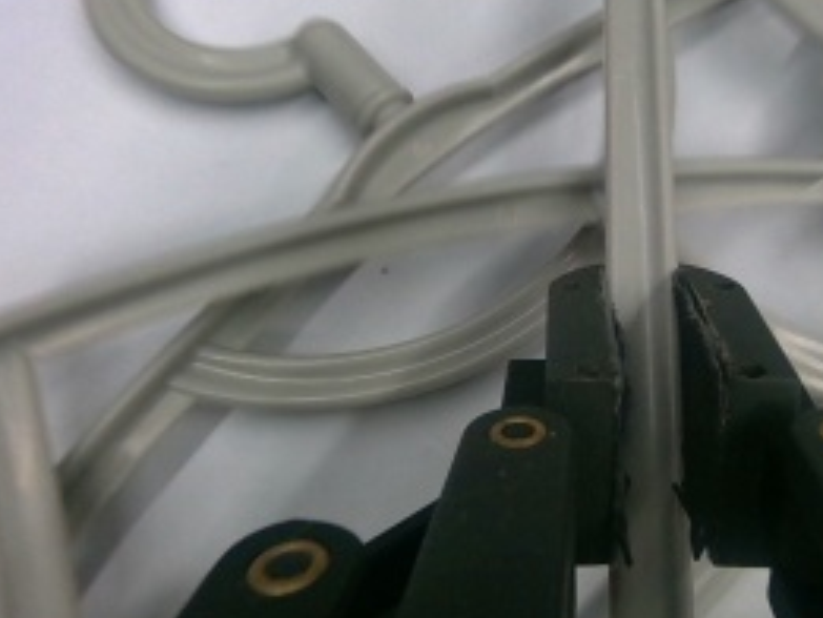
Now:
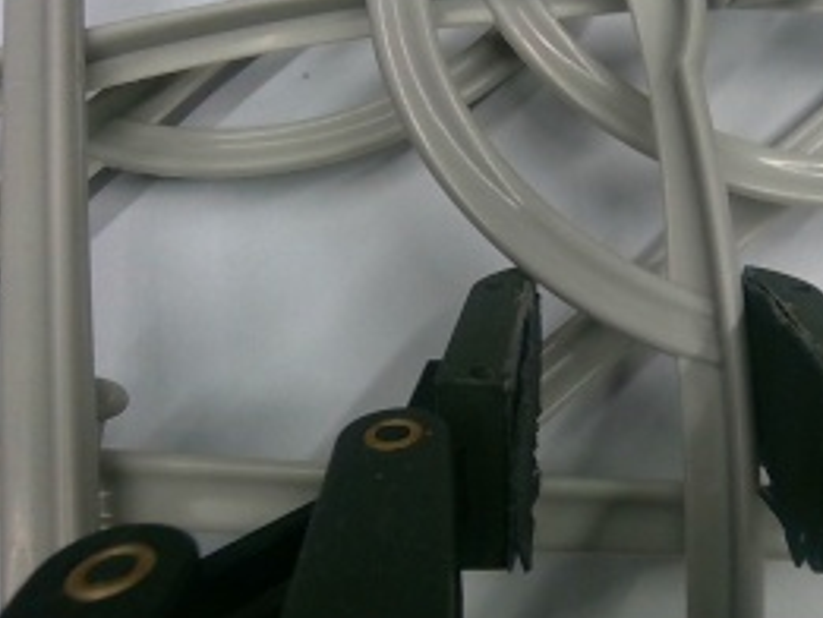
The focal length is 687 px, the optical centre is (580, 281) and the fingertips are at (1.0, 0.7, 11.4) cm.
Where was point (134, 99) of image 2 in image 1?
[216, 322]
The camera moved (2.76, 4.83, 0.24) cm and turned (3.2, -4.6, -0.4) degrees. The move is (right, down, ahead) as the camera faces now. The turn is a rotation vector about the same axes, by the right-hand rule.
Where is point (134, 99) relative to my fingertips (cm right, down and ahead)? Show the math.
Match in image 1: (216, 322)
Lens distortion: small
With the camera's turn undone = (216, 322) rotated by (-3.2, 4.6, 0.4) degrees = (282, 356)
Disparity in y = 356 - 99 = 257 px
Pixels from centre = 356 - 281 = 75 px
Depth = (focal length * move down - pixels from centre * move ahead) / disparity = (687 * 4.83 - 75 * 0.24) / 257 = (3318.21 - 18) / 257 = 3300.21 / 257 = 12.8 cm
Right of the camera = (x - centre x) * depth / focal length = (134 - 580) * 12.8 / 687 = -8.3 cm
Down from the camera = (y - centre y) * depth / focal length = (99 - 281) * 12.8 / 687 = -3.4 cm
From the fingertips = (right, down, depth) - fingertips = (-8.3, -3.4, 12.8) - (1.0, 0.7, 11.4) = (-9.3, -4.1, 1.4) cm
Between the fingers? no
